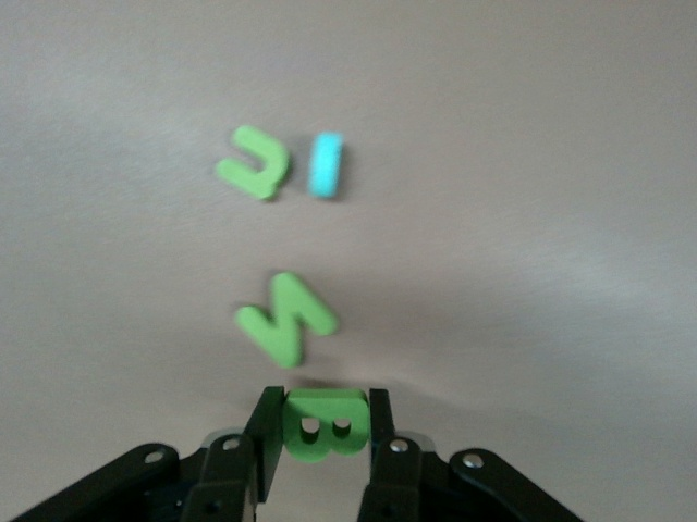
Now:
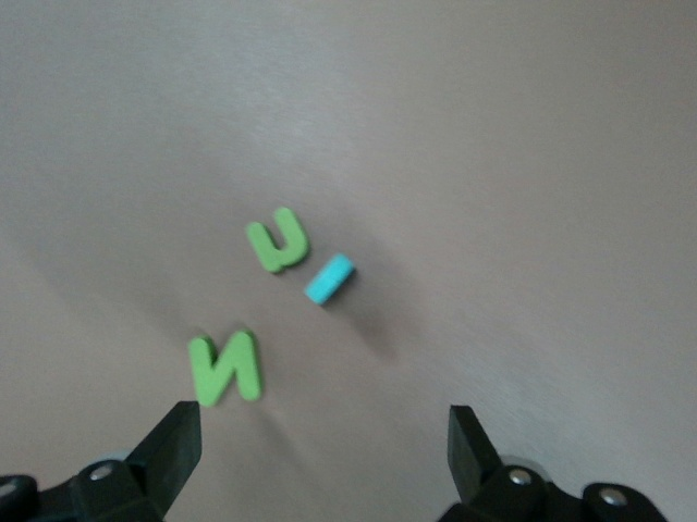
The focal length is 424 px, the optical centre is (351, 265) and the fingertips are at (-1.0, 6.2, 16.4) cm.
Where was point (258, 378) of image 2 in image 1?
[324, 306]
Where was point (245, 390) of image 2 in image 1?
[320, 326]
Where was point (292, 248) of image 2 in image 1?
[272, 160]
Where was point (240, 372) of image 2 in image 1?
[302, 312]
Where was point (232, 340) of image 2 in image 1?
[275, 289]
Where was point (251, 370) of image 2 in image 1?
[311, 303]
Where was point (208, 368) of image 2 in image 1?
[271, 330]
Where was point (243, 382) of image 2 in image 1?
[312, 319]
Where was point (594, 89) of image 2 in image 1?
out of view
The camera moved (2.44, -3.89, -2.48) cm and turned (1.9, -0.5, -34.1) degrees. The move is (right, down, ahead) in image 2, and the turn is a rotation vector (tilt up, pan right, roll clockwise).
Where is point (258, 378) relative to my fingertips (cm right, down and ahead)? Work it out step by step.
Same point in image 1: (324, 306)
Lens distortion: small
With the camera's turn undone = (324, 306) rotated by (-1.9, 0.5, 34.1) degrees = (305, 298)
Parallax in y = 298 - 378 = -80 px
Pixels from centre = 298 - 265 = 33 px
Depth = (focal length × move down - pixels from centre × move ahead) / parallax = (424 × (-3.89) - 33 × (-2.48)) / (-80) = (-1649.36 - (-81.84)) / (-80) = -1567.52 / (-80) = 19.6 cm
Right of the camera = (x - centre x) × depth / focal length = (258 - 351) × 19.6 / 424 = -4.3 cm
Down from the camera = (y - centre y) × depth / focal length = (378 - 265) × 19.6 / 424 = 5.2 cm
Offset = (right, down, depth) - fingertips = (-4.3, 5.2, 19.6) - (-1.0, 6.2, 16.4) = (-3.3, -1.0, 3.2) cm
Would closing now pinch that exact spot? no
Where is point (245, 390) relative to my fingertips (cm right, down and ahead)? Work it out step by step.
Same point in image 1: (320, 326)
Lens distortion: small
With the camera's turn undone = (320, 326) rotated by (-1.9, 0.5, 34.1) degrees = (290, 313)
Parallax in y = 313 - 390 = -77 px
Pixels from centre = 313 - 265 = 48 px
Depth = (focal length × move down - pixels from centre × move ahead) / parallax = (424 × (-3.89) - 48 × (-2.48)) / (-77) = (-1649.36 - (-119.04)) / (-77) = -1530.32 / (-77) = 19.9 cm
Right of the camera = (x - centre x) × depth / focal length = (245 - 351) × 19.9 / 424 = -5.0 cm
Down from the camera = (y - centre y) × depth / focal length = (390 - 265) × 19.9 / 424 = 5.9 cm
Offset = (right, down, depth) - fingertips = (-5.0, 5.9, 19.9) - (-1.0, 6.2, 16.4) = (-4.0, -0.3, 3.5) cm
Would closing now pinch that exact spot? no
